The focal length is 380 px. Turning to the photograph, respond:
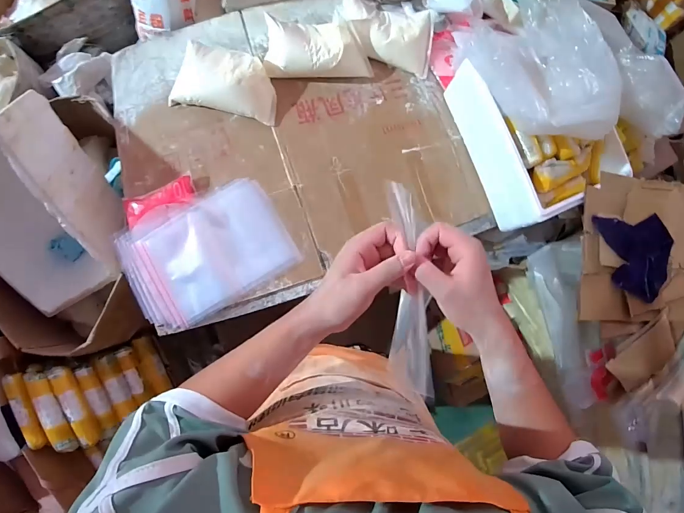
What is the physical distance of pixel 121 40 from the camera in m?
1.302

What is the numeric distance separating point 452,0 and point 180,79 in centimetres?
83.8

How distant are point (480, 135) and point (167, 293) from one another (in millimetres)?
871

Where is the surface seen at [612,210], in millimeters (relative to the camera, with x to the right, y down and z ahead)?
(715, -92, 799)

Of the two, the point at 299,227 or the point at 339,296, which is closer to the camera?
the point at 339,296

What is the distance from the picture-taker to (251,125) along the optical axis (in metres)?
0.924

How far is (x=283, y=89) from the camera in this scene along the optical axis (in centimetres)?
94.4

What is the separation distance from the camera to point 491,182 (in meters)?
0.893

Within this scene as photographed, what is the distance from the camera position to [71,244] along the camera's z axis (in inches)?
39.91

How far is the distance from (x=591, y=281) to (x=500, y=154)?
398mm

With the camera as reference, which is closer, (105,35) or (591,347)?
(591,347)

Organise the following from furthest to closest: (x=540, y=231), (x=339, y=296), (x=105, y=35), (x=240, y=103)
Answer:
(x=105, y=35), (x=540, y=231), (x=240, y=103), (x=339, y=296)

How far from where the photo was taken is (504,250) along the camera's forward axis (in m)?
1.043

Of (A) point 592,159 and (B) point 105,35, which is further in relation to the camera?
(B) point 105,35

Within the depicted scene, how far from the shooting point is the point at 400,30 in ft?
3.060

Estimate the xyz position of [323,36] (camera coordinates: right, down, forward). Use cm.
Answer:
(-5.3, -59.7, 89.7)

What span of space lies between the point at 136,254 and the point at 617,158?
1.345m

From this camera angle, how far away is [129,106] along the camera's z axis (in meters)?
0.897

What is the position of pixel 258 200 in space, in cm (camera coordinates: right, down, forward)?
(-20.8, -13.6, 90.5)

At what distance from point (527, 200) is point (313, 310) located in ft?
2.174

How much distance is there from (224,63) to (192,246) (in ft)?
1.593

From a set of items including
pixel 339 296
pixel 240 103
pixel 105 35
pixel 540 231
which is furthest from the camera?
pixel 105 35

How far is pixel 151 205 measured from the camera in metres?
0.833
